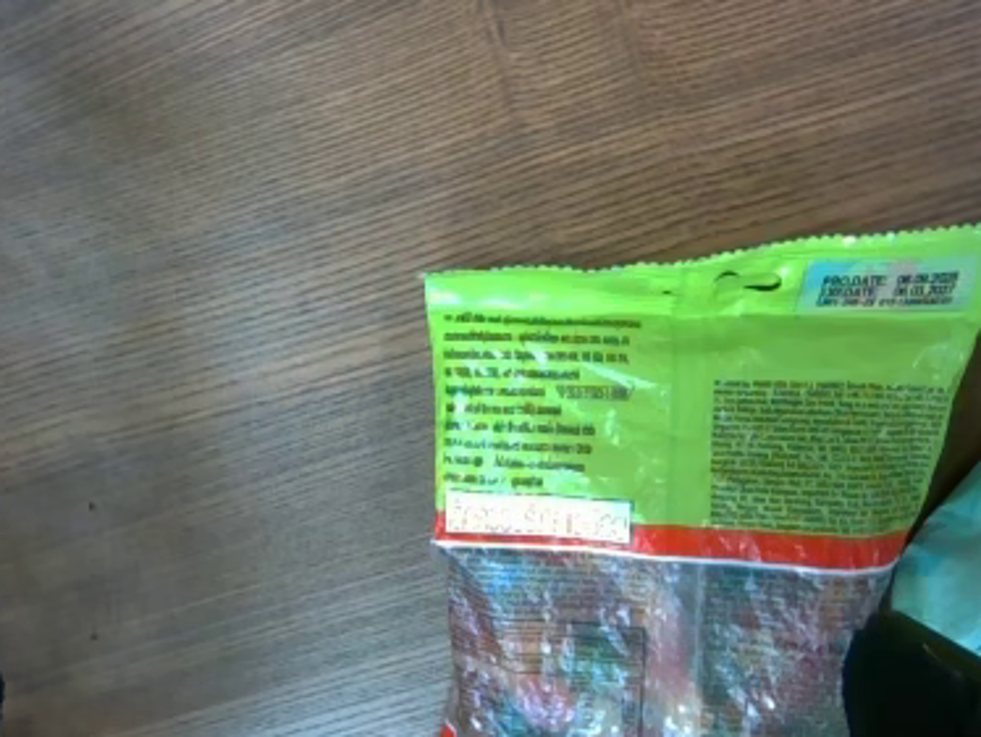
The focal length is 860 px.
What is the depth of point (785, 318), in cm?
21.4
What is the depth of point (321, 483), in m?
0.264
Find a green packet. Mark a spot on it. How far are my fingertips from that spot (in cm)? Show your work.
Where the fingertips would meet: pixel (418, 661), depth ≈ 9.5 cm
Green packet: pixel (696, 405), depth ≈ 21.8 cm
Ahead = object depth - fingertip depth = 21.8 - 9.5 = 12.3 cm
Right of the fingertips ≈ 7.0 cm
Down from the fingertips ≈ -2.2 cm
Total distance = √(ahead² + right² + down²) = √(12.3² + 7.0² + (-2.2)²) = 14.3 cm
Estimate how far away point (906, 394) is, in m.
0.213
